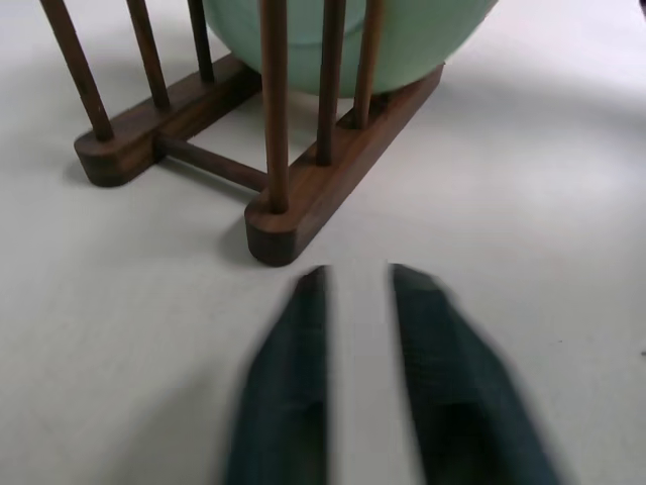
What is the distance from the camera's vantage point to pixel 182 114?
8.61 inches

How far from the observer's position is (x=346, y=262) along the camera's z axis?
0.172m

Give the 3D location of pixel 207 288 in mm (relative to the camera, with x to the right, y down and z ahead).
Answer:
(-46, 17, 157)

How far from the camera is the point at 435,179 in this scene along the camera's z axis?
0.215 metres

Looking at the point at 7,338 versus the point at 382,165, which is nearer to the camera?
the point at 7,338

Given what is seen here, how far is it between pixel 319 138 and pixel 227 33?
0.093 metres

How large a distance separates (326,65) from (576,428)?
15.7 centimetres

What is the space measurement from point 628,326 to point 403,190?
113 millimetres

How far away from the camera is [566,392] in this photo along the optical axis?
137 mm

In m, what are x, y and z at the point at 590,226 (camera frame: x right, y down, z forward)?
(0.133, -0.009, 0.196)

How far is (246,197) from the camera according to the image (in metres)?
0.197

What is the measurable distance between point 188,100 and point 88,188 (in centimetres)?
7.4

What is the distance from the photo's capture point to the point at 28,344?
0.443 feet

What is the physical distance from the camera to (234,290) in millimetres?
157

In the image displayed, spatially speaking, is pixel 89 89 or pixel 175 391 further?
pixel 89 89

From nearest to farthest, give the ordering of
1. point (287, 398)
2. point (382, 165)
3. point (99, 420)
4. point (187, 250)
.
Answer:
point (287, 398) → point (99, 420) → point (187, 250) → point (382, 165)

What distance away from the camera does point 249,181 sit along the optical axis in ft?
0.618

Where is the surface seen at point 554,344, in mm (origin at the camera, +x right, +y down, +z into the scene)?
(87, 38, 149)

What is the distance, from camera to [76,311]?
0.145 metres

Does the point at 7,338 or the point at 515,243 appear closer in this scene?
the point at 7,338

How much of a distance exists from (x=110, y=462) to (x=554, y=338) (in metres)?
0.156

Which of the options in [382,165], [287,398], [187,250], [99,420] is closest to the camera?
[287,398]

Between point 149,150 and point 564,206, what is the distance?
217 millimetres
